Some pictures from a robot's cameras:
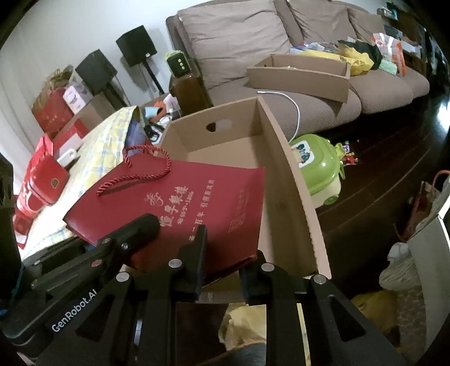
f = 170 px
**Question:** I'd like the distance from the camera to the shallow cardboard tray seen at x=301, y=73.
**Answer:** 0.418 m

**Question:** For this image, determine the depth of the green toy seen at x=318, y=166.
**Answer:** 0.417 m

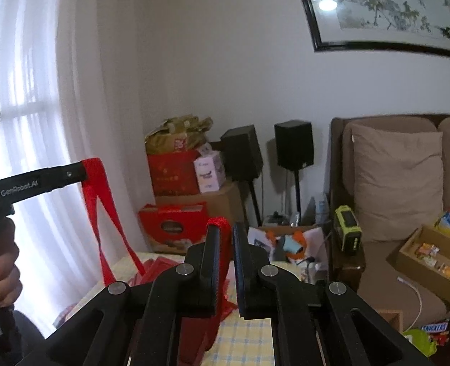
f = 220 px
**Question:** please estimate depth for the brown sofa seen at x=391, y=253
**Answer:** 0.688 m

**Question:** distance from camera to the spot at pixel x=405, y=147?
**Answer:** 0.752 m

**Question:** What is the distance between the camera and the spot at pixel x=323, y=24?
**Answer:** 0.880 m

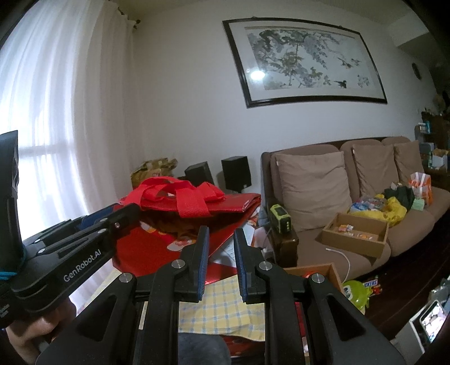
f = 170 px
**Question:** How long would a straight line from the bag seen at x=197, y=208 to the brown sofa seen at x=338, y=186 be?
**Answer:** 1.176 m

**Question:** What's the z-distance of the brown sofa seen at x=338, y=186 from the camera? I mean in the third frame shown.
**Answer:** 0.989 m

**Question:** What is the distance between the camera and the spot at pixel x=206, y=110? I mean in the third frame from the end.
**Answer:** 0.389 m

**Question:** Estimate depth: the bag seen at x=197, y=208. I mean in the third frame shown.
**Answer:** 0.146 m

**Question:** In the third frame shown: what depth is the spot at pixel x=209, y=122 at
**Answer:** 1.311 m

